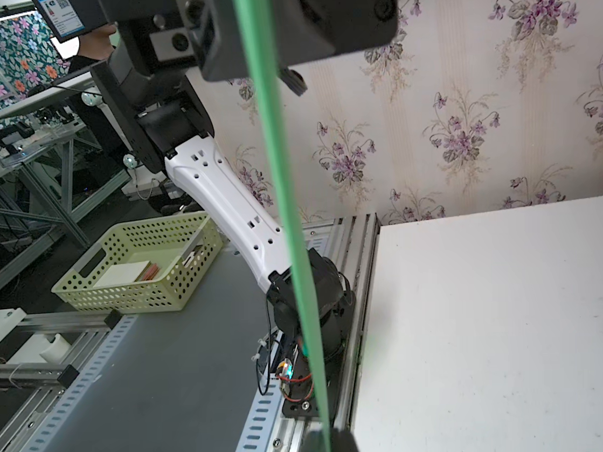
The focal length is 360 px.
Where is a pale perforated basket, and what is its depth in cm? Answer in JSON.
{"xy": [191, 253], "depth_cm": 72.3}
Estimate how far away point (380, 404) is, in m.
0.435
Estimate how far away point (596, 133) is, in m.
0.585
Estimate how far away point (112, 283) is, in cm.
79.7
